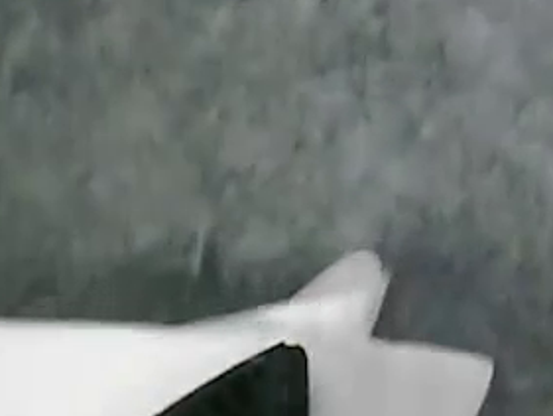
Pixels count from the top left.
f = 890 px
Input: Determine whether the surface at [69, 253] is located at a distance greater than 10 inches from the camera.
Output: Nope.
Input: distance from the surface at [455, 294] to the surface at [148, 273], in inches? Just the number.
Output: 2.2
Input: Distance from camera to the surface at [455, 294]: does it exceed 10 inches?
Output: Nope.
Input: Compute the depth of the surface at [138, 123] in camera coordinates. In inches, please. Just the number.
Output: 6.3
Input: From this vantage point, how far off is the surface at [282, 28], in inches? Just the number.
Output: 6.2
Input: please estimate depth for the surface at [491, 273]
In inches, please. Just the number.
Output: 6.2
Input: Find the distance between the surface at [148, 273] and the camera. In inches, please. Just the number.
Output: 6.3
